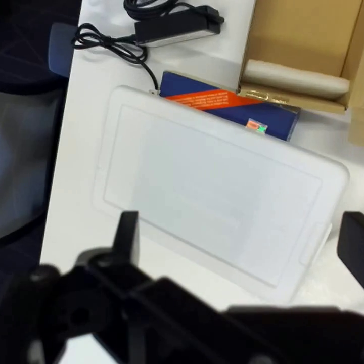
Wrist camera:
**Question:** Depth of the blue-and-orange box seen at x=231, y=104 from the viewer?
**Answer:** 18 in.

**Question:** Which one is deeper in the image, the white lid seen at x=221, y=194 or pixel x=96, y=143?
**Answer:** Pixel x=96, y=143.

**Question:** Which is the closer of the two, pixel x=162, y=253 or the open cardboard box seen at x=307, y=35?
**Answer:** The open cardboard box seen at x=307, y=35.

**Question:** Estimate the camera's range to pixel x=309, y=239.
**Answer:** 17 in.

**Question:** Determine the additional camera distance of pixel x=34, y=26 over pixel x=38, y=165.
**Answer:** 22 in.

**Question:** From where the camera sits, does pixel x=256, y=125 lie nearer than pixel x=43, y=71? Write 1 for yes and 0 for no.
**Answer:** 1

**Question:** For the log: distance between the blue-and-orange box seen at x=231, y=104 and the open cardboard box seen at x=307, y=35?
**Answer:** 4 in.

